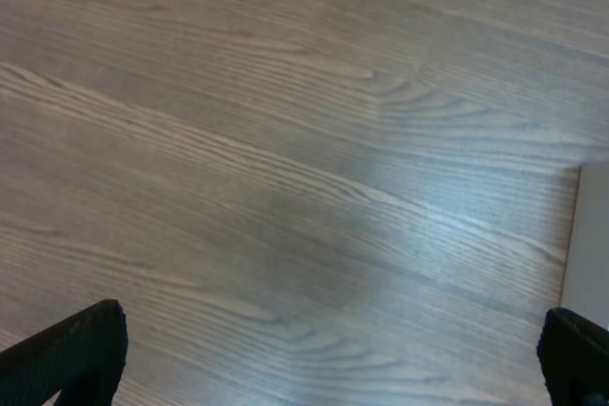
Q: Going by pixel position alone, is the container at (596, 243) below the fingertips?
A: no
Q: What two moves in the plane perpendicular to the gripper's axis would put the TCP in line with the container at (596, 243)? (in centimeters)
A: 23.9 cm to the right, 15.7 cm down
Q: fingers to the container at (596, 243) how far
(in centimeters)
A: 37.9 cm
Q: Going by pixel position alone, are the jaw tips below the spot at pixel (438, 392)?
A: no
